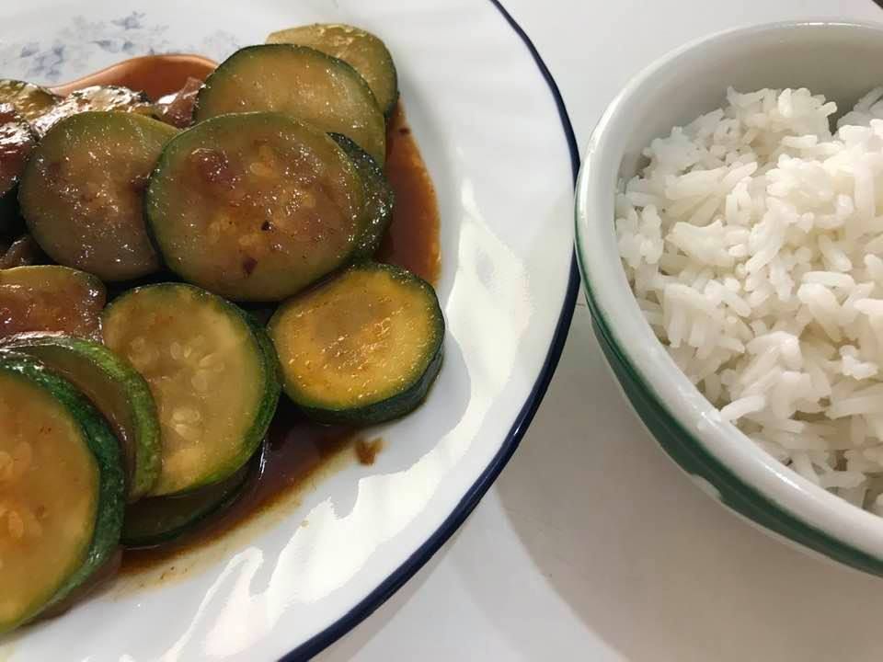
Determine whether the sliced zucchini round seen at (254, 206) is wider than 100 mm. (Y/N)
N.
what is distance of the sliced zucchini round seen at (254, 206) to the camera
Roughly is fine.
About 280 mm.
